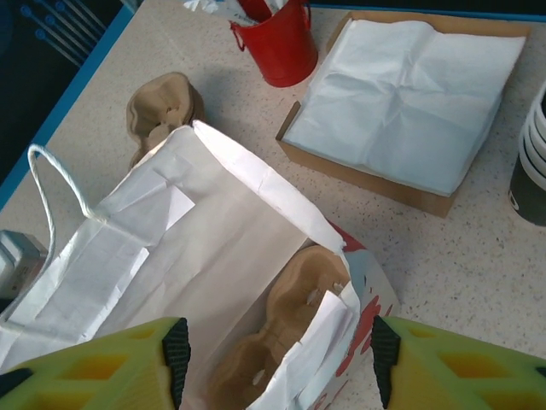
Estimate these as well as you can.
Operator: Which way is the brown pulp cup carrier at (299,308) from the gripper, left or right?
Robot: right
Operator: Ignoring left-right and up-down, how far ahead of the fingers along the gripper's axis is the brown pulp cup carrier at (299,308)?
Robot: about 0.212 m
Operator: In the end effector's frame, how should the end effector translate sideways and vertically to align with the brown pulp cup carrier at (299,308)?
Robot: right 0.025 m / down 0.189 m
